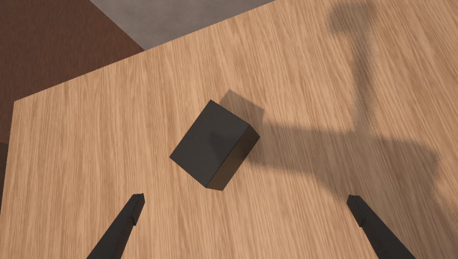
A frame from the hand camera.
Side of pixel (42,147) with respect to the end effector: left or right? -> Left.
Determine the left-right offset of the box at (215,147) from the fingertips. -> Left 2.1 cm.
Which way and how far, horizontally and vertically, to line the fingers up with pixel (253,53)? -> Right 1.7 cm, up 3.6 cm.
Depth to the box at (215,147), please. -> 22.4 cm.
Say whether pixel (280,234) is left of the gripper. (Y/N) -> N.
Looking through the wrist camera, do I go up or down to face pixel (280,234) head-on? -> Down.
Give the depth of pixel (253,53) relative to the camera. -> 28.8 cm.
